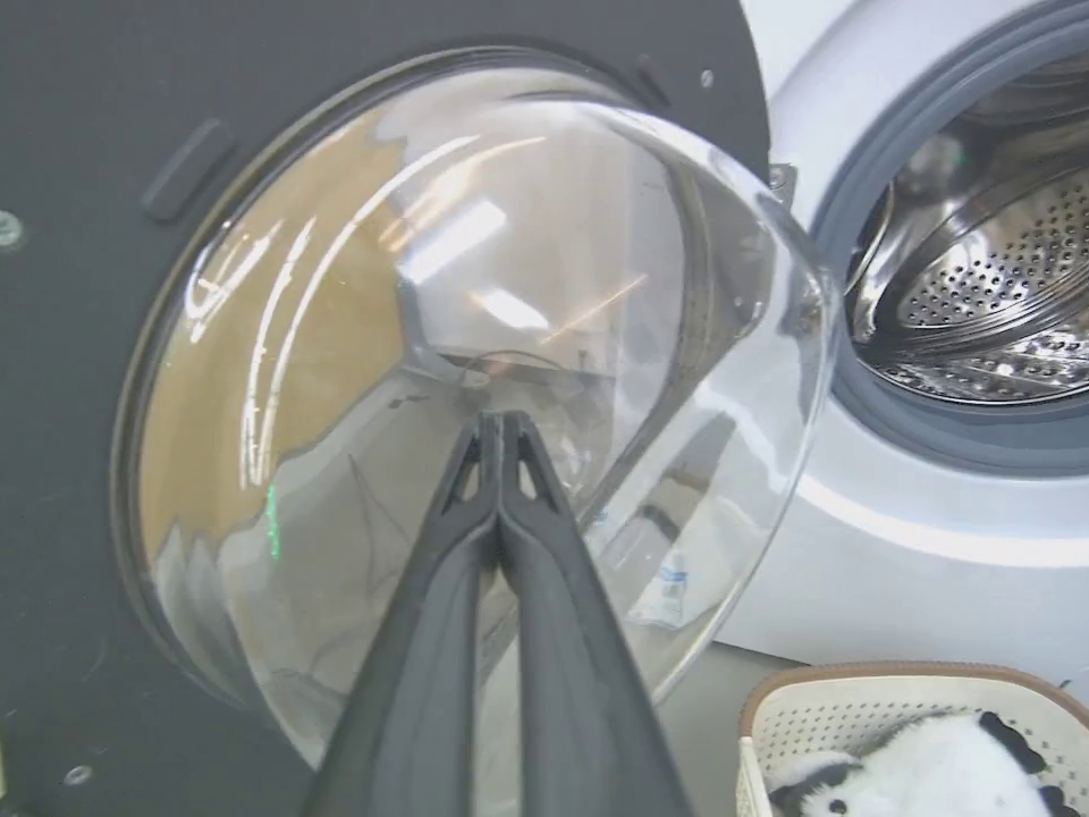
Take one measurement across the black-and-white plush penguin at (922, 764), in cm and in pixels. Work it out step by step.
True span ≈ 20.5 cm
Edges: (783, 764), (1045, 764)
Apparent span = 1045 - 783 = 262 px
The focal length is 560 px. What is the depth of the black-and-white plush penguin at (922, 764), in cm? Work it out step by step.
Depth = focal length * true span / apparent span = 560 * 20.5 / 262 = 43.8 cm
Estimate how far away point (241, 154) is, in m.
0.15
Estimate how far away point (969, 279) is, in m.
0.67
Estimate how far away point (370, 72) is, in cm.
16.3
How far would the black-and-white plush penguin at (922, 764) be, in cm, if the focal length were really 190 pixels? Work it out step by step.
Depth = focal length * true span / apparent span = 190 * 20.5 / 262 = 14.9 cm
